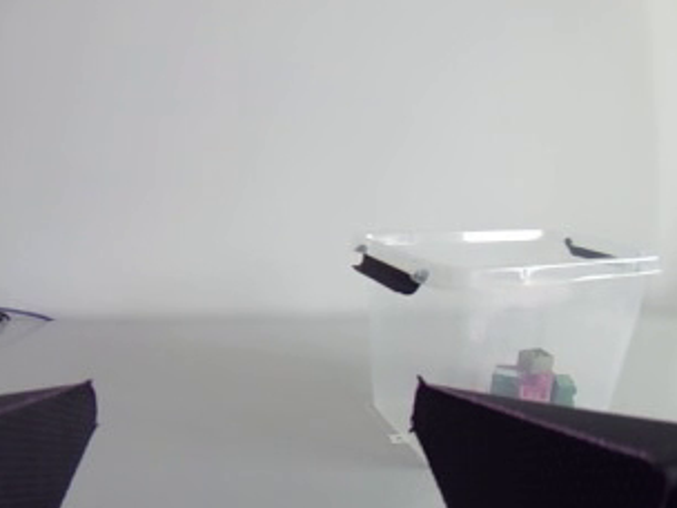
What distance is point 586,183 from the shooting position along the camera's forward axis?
0.873 meters

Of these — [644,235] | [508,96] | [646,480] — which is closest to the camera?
[646,480]

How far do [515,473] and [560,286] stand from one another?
343mm

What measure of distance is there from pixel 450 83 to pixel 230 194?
1.333 feet

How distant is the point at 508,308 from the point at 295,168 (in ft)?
1.567

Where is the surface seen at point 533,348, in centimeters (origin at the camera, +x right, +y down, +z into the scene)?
(16.7, 7.8, 40.2)

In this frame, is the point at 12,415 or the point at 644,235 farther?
the point at 644,235

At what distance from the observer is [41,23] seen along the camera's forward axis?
0.654 meters

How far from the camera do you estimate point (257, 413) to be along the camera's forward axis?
0.494m

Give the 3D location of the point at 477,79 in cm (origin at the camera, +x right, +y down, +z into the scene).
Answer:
(24.3, -29.2, 80.0)

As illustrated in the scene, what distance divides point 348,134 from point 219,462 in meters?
0.541

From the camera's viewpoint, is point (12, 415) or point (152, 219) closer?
point (12, 415)

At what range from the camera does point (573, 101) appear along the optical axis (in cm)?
84.0

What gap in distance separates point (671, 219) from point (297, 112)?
0.825 m

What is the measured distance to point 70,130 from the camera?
0.698m

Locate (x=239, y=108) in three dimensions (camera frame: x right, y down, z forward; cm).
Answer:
(-14.7, -22.5, 74.2)

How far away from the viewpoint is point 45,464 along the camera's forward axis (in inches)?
2.99

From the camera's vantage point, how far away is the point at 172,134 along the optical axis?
731mm

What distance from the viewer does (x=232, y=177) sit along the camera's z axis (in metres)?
0.759

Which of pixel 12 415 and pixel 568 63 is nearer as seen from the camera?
pixel 12 415

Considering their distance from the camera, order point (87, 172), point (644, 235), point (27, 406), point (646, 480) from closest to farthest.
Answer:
point (646, 480), point (27, 406), point (87, 172), point (644, 235)

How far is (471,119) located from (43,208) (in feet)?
2.363

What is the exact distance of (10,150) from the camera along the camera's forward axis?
0.682 meters
